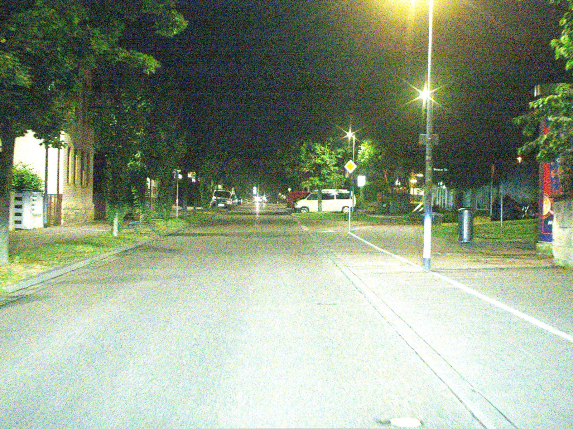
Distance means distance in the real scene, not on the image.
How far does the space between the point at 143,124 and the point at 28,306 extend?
72.9 feet

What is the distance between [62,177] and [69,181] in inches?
13.8

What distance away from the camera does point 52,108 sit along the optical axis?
21.9 metres

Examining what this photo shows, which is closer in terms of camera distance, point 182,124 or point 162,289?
point 162,289

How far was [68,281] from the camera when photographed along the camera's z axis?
73.8 feet

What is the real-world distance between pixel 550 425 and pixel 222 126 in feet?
203

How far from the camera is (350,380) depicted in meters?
10.3

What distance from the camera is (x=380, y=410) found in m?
8.86

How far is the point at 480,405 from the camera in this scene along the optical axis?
8.89m

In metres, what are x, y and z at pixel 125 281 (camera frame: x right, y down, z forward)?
(-2.92, 1.22, 22.27)

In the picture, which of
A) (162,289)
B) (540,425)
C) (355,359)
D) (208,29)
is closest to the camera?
(540,425)

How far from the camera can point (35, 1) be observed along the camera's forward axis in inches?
859

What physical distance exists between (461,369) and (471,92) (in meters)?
63.1

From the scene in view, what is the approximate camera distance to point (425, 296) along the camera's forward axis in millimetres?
18240

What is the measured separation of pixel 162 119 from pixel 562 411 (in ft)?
134

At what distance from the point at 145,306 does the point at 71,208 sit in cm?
3694

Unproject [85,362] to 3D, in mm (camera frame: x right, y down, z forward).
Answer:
(-1834, 1349, 11224)

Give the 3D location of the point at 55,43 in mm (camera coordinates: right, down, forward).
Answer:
(-3803, -2814, 20226)

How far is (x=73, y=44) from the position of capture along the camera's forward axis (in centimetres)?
2086

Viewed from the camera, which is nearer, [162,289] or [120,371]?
[120,371]

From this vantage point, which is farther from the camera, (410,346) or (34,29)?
(34,29)

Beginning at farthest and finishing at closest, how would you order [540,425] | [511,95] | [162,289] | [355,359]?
[511,95] → [162,289] → [355,359] → [540,425]

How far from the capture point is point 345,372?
1073 cm
